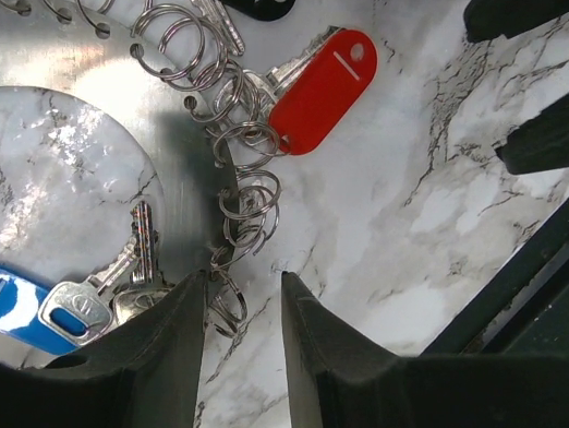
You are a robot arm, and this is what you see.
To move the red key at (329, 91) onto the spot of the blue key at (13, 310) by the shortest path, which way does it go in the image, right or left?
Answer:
left
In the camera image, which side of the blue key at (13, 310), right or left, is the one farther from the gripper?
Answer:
left
